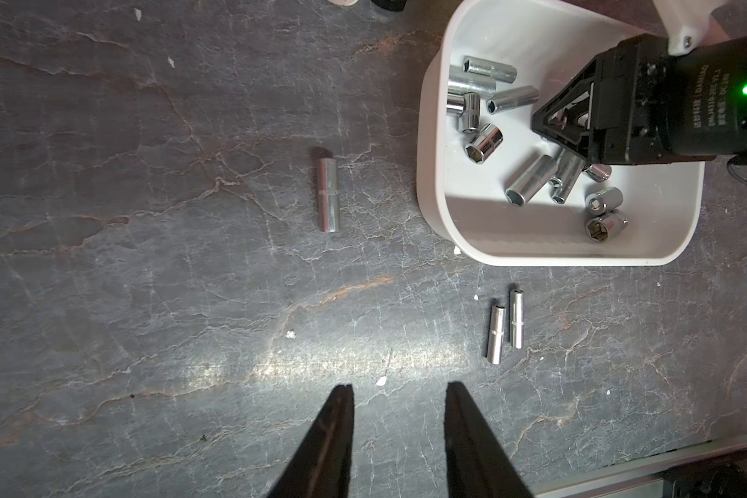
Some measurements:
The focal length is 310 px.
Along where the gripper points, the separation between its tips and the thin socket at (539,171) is 19.1 cm.
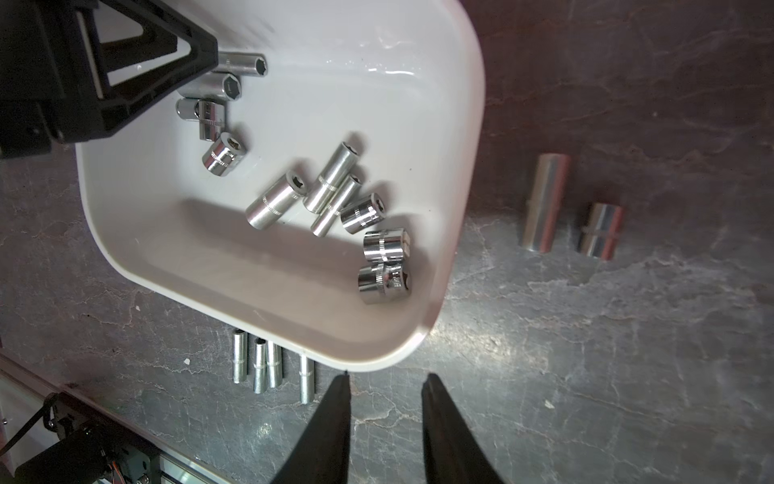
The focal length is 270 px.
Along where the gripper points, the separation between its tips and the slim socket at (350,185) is 11.3 cm.
